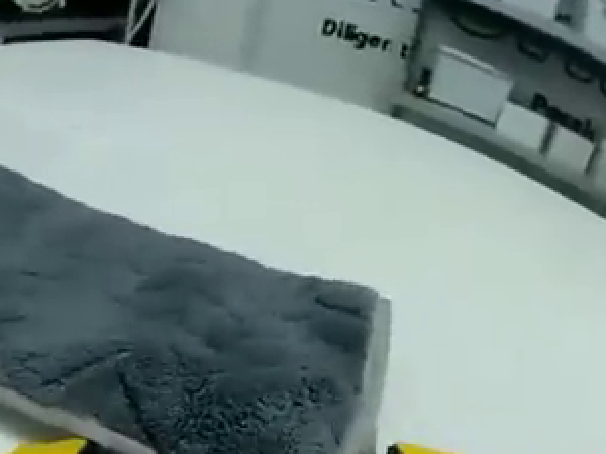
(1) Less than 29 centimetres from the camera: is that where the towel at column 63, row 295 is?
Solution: Yes
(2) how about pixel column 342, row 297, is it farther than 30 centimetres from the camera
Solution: No
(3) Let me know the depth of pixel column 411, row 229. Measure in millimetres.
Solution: 340 millimetres
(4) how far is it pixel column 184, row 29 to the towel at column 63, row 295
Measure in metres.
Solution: 2.770 metres
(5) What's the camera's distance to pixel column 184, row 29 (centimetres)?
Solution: 248.2 centimetres
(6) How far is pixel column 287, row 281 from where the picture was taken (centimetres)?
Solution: 17.3 centimetres
